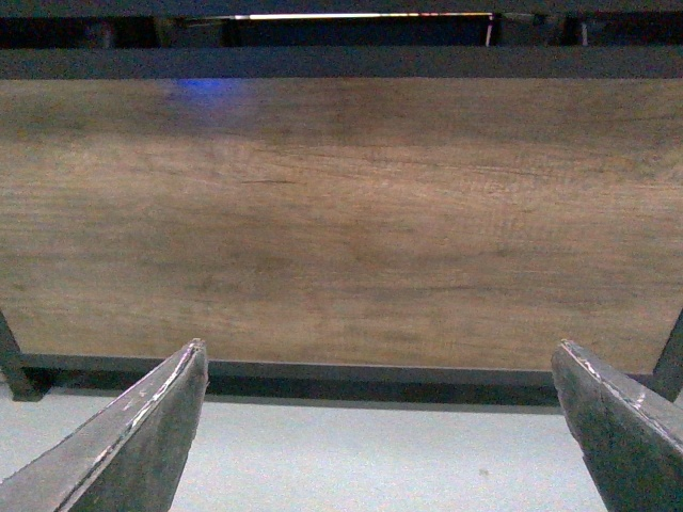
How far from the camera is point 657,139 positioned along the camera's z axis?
0.442 metres

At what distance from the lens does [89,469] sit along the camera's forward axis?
62 millimetres

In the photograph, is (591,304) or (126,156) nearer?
(126,156)

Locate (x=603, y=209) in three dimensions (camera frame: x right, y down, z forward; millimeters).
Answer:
(301, -59, 484)

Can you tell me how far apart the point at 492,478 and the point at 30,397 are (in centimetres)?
72.7

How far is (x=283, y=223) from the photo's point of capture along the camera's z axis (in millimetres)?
517

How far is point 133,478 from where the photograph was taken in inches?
2.82

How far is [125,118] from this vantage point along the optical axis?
463 mm

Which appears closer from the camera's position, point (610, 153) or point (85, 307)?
point (610, 153)

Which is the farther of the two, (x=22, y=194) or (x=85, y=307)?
(x=85, y=307)

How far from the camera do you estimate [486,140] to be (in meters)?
0.453

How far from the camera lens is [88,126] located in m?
0.468

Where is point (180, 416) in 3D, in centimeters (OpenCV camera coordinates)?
(-3.3, 3.2, 8.6)

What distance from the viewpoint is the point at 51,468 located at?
62 millimetres

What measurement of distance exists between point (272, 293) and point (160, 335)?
194 mm

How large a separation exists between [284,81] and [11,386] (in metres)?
0.660

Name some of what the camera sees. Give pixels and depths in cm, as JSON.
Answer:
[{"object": "panel", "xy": [342, 214], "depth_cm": 50.7}]

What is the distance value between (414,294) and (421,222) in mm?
106
